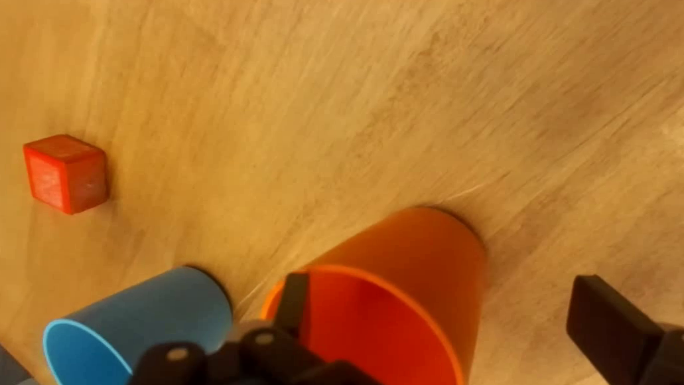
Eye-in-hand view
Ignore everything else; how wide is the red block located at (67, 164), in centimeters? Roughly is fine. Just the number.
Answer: 5
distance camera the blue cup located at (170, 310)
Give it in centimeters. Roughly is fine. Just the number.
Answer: 27
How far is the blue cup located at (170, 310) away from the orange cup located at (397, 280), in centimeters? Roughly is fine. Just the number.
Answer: 17
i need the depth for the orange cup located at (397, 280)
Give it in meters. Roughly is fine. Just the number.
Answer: 0.15
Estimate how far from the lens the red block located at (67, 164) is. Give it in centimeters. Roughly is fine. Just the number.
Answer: 29
